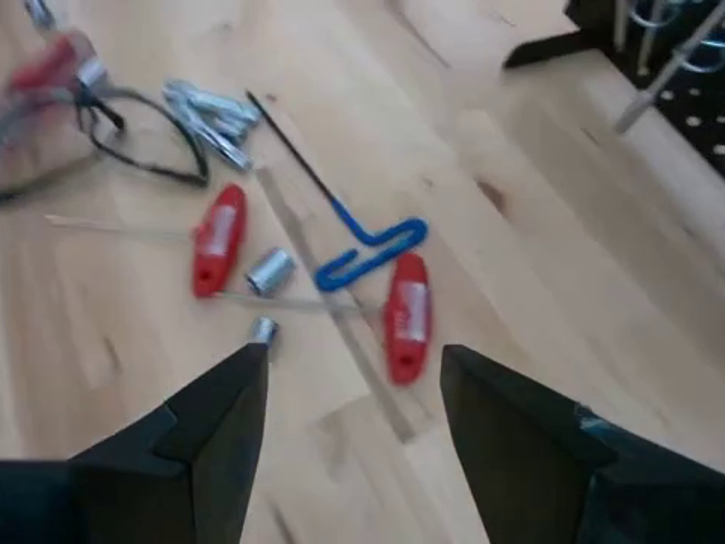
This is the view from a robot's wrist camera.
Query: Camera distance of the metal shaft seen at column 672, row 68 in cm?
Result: roughly 28 cm
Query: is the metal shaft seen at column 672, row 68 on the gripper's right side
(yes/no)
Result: yes
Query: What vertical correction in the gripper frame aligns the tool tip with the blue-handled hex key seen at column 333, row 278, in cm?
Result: 5 cm down
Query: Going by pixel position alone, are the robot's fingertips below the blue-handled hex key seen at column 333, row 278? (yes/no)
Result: yes
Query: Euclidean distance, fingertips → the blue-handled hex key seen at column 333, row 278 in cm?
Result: roughly 18 cm
